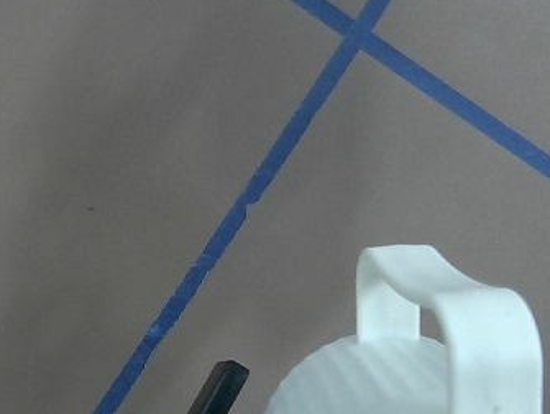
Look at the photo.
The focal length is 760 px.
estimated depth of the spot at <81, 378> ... 397 millimetres
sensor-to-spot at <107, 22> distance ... 383 millimetres
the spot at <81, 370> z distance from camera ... 396 millimetres
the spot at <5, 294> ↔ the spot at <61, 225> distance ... 47 millimetres
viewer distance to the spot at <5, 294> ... 390 millimetres
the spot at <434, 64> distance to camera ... 396 millimetres
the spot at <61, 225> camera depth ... 389 millimetres
